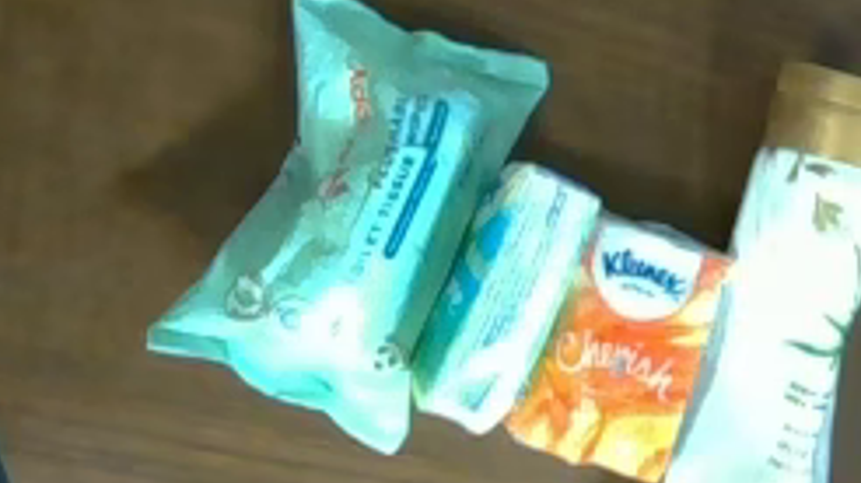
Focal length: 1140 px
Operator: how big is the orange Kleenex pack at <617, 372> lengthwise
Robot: 7.4cm
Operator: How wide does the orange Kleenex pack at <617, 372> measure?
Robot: 4.6cm
